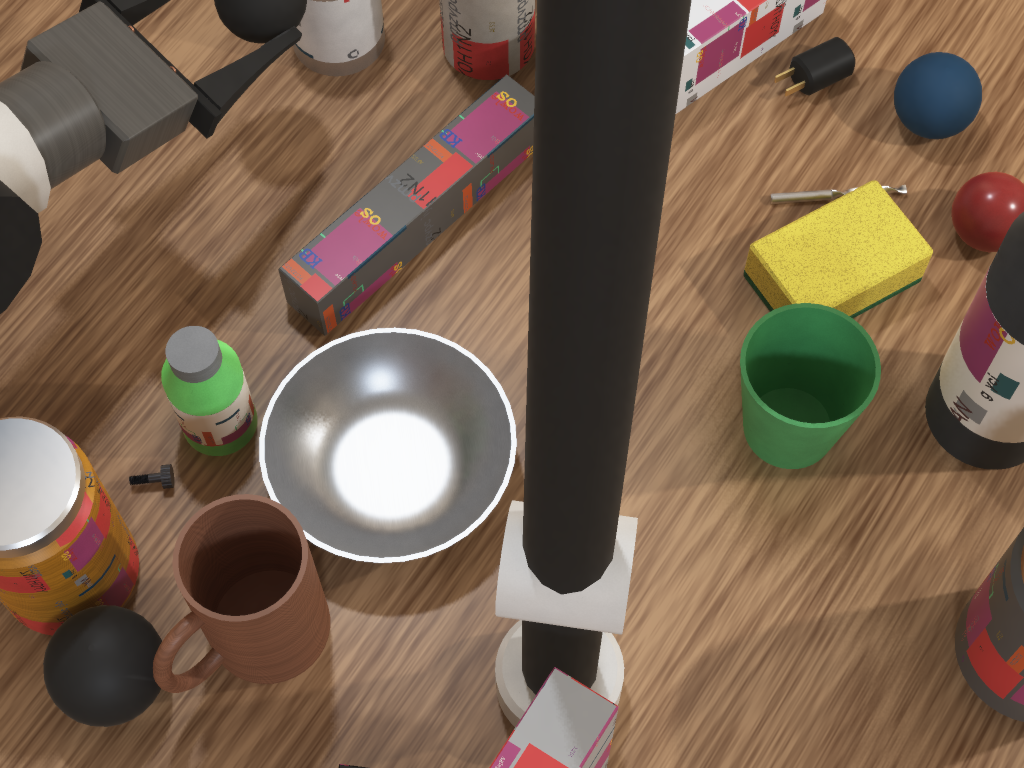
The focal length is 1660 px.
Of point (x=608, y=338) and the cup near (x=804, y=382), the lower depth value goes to point (x=608, y=338).
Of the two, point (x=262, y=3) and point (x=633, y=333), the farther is point (x=262, y=3).
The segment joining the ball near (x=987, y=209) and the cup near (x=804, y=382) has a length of 160 mm.
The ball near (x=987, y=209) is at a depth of 1039 mm.
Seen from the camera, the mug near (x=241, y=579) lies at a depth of 978 mm.
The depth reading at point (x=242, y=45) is 1155 mm.
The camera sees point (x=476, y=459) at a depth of 1003 mm.
